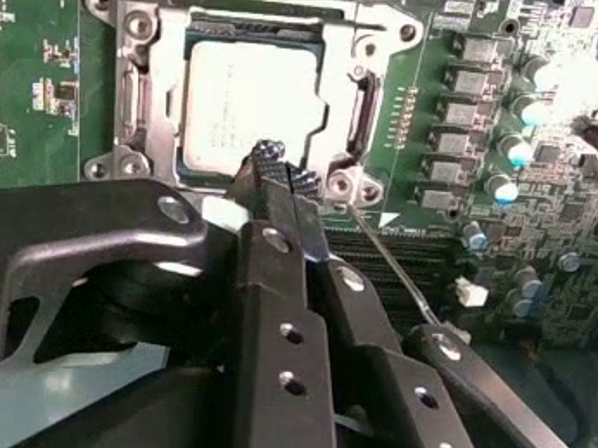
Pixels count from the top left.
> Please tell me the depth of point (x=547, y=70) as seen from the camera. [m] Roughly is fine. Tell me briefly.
The distance between the lens and point (x=547, y=70) is 0.22 meters.
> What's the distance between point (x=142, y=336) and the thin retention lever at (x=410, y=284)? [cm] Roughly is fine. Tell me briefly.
Measured point to point, point (x=142, y=336) and the thin retention lever at (x=410, y=284) are 16 centimeters apart.
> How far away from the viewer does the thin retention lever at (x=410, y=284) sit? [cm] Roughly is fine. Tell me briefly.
Measured from the camera, the thin retention lever at (x=410, y=284) is 25 centimeters away.
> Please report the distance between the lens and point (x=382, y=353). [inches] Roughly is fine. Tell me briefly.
The range from the camera to point (x=382, y=353) is 4 inches.
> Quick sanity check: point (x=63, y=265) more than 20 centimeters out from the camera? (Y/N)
N
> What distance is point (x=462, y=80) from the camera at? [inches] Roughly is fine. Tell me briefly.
Seen from the camera, point (x=462, y=80) lies at a depth of 9 inches.
